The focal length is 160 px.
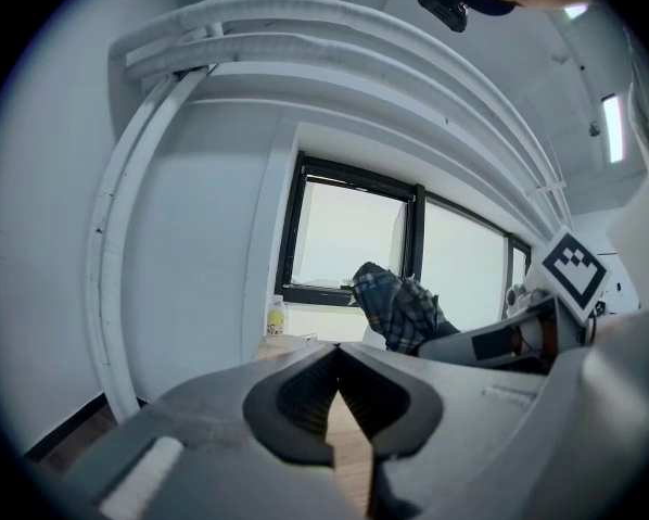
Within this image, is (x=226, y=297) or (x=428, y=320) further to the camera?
(x=226, y=297)

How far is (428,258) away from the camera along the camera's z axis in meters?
1.114

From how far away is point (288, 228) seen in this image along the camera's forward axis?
0.913m

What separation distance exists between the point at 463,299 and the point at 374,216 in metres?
1.124

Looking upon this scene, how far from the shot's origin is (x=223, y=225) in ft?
2.063

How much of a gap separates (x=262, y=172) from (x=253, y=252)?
36.6cm

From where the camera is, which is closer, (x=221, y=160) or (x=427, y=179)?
(x=221, y=160)

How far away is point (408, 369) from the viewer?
0.063 metres

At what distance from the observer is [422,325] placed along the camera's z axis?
0.422ft

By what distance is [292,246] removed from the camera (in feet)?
3.034

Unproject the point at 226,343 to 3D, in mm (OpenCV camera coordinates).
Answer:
(-429, 366, 613)

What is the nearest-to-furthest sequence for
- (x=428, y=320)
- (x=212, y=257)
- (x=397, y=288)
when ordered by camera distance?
(x=428, y=320) < (x=397, y=288) < (x=212, y=257)

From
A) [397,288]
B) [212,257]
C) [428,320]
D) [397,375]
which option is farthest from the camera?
[212,257]

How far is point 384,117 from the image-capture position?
0.746 metres

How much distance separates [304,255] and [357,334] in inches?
25.00

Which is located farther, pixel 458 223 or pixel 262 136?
pixel 458 223

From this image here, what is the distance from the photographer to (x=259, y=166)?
0.659 m

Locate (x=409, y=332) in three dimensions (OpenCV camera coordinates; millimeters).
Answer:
(78, 67, 133)

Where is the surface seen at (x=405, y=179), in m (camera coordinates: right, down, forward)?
(0.575, -0.575, 1.024)

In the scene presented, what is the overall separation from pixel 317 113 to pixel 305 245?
30.23 inches

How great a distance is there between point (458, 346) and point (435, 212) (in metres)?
1.398

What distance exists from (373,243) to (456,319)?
3.445 feet

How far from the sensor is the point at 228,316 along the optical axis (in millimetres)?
620
